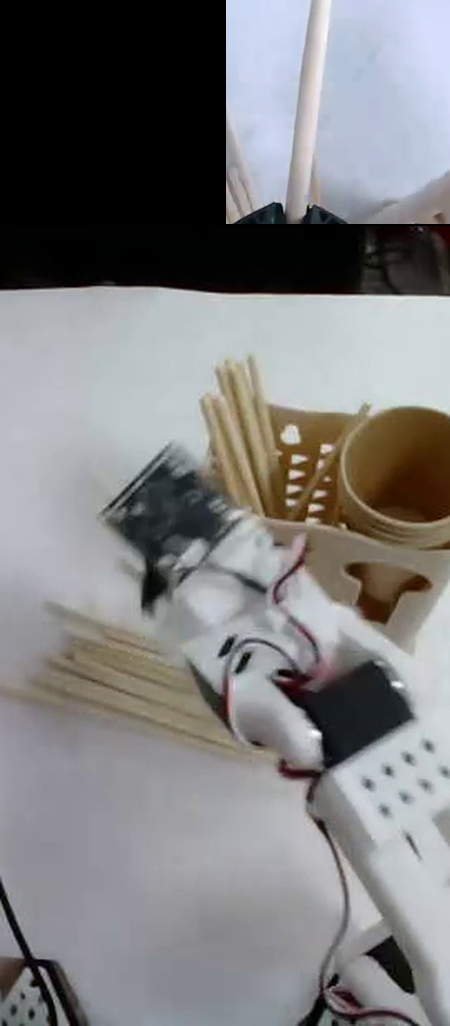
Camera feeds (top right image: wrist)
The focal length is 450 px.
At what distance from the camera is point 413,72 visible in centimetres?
32.1

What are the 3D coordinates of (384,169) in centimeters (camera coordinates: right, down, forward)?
(2.9, 3.6, 28.8)

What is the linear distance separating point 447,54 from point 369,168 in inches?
4.31

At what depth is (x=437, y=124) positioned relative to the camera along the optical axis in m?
0.313

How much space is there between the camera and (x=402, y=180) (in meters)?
0.290

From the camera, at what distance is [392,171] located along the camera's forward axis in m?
0.289

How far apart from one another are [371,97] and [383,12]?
67mm

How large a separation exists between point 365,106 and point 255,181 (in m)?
0.088

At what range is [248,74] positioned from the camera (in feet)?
0.920

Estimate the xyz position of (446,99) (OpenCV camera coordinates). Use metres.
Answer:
(0.076, -0.009, 0.324)

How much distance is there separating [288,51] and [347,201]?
4.06 inches

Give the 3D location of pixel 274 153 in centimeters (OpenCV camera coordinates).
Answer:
(-3.8, 2.5, 27.0)

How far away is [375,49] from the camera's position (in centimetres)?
31.7

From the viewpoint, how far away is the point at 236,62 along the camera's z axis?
280 millimetres

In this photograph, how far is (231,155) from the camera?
26.1cm

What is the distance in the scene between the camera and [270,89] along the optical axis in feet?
0.926

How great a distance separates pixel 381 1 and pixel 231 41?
0.114 metres
